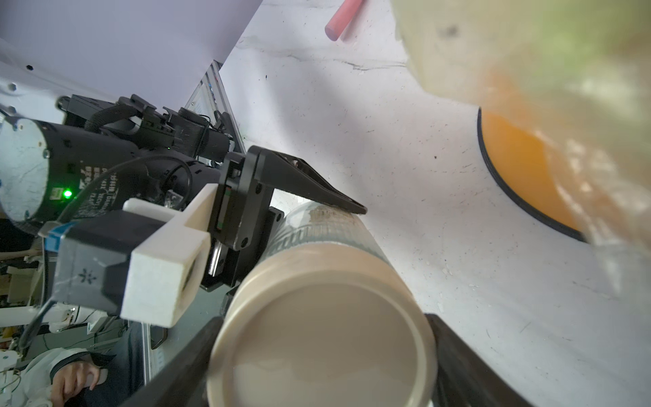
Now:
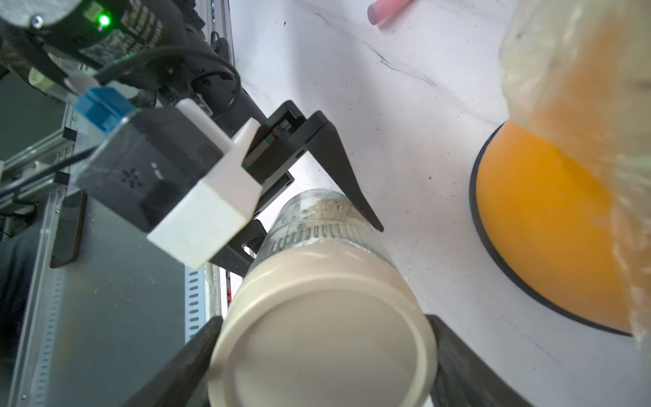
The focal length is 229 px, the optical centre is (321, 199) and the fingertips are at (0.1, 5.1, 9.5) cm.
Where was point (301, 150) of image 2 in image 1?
[257, 187]
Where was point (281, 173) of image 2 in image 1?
[255, 211]
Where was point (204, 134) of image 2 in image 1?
[148, 217]
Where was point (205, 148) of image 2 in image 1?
[145, 226]
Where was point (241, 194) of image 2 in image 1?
[181, 246]
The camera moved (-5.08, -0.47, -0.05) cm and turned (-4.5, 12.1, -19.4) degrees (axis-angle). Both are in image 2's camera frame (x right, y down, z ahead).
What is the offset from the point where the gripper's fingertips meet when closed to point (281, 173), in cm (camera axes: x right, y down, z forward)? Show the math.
In image 1: (255, 211)
Lens distortion: small
Without the rotation = (255, 211) rotated by (4.5, -12.1, 19.4) degrees = (202, 160)
Parallax in x = 202 - 281 = -79 px
Pixels from centre = 202 - 321 = -119 px
Depth = (focal length · move right - pixels from centre · move ahead) / parallax = (229 · (-5.08) - (-119) · (-0.05)) / (-79) = (-1163.32 - 5.95) / (-79) = -1169.27 / (-79) = 14.8 cm
Right of the camera = (x - centre x) · depth / focal length = (281 - 321) · 14.8 / 229 = -2.6 cm
Down from the camera = (y - centre y) · depth / focal length = (173 - 199) · 14.8 / 229 = -1.7 cm
Offset = (right, down, depth) - fingertips = (-2.6, -1.7, 14.8) - (0.1, 5.1, 9.5) = (-2.7, -6.8, 5.3) cm
Would the fingertips close on that exact spot? no
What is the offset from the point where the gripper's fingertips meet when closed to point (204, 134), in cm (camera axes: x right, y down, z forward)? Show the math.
In image 1: (148, 217)
Lens distortion: small
Without the rotation = (148, 217) rotated by (4.5, -12.1, 19.4) degrees = (63, 120)
Parallax in x = 63 - 204 = -141 px
Pixels from centre = 63 - 321 = -258 px
Depth = (focal length · move right - pixels from centre · move ahead) / parallax = (229 · (-5.08) - (-258) · (-0.05)) / (-141) = (-1163.32 - 12.9) / (-141) = -1176.22 / (-141) = 8.3 cm
Right of the camera ≈ -4.2 cm
Down from the camera ≈ -2.2 cm
Offset = (right, down, depth) - fingertips = (-4.2, -2.2, 8.3) - (0.1, 5.1, 9.5) = (-4.3, -7.3, -1.2) cm
Would the fingertips close on that exact spot? no
